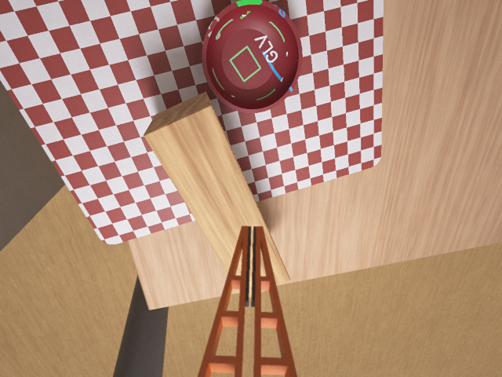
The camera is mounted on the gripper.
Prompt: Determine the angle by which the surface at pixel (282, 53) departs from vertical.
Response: approximately 52°

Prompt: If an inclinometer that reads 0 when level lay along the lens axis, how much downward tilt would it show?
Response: approximately 61°

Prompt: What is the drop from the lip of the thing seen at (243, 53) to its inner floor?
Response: approximately 2.5 cm

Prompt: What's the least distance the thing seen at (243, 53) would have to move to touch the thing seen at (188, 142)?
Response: approximately 0.6 cm

